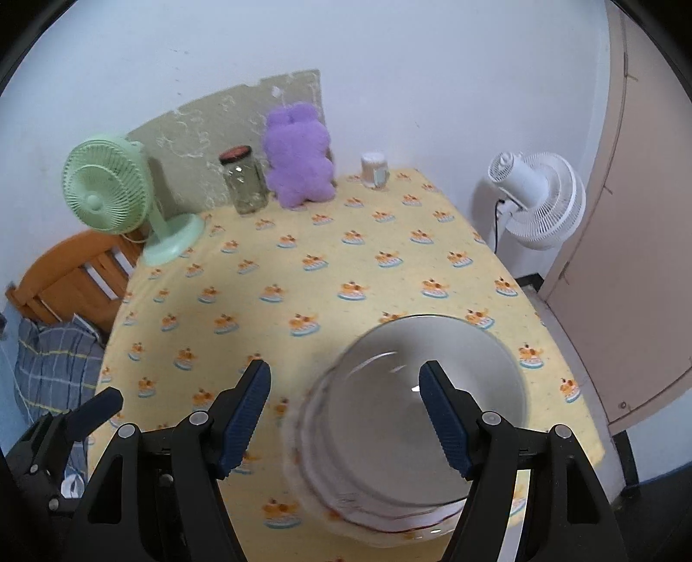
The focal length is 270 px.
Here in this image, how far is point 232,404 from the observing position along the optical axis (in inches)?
3.24

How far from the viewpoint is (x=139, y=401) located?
27.6 cm

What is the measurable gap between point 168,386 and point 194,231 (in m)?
0.351

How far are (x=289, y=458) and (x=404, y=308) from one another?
0.228 m

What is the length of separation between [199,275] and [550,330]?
1.435 metres

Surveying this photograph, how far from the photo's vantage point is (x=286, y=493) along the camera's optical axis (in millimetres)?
208

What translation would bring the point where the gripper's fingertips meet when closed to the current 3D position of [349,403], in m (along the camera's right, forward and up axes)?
(0.002, 0.023, -0.029)

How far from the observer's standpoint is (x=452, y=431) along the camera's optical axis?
7.6cm

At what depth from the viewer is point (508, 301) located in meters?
0.329

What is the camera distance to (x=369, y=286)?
371mm

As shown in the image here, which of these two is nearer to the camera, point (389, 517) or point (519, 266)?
point (389, 517)

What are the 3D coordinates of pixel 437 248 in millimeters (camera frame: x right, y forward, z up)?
(151, 411, 77)

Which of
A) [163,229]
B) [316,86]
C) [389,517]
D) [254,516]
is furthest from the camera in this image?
[163,229]

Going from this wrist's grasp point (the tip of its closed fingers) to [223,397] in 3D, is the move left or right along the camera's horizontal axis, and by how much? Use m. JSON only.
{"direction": "left", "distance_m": 0.045}

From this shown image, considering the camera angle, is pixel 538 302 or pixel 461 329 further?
pixel 538 302

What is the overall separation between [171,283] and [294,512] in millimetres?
426

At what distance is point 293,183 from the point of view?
0.487 metres

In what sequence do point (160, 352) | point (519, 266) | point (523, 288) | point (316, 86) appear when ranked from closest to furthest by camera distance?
point (160, 352) < point (316, 86) < point (519, 266) < point (523, 288)

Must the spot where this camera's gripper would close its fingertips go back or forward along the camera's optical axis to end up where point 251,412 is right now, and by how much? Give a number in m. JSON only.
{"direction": "back", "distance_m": 0.039}

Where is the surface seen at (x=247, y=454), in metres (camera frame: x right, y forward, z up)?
(-0.104, 0.237, -0.170)

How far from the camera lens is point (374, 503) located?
0.167 meters

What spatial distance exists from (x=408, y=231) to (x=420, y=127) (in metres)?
0.329

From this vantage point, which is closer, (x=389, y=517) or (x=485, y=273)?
(x=389, y=517)

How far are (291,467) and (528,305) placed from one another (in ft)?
1.192

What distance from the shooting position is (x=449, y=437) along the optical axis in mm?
77

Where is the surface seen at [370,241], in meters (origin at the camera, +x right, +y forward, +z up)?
(0.043, 0.434, 0.091)

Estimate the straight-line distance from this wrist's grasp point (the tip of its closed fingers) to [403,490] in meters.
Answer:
0.073
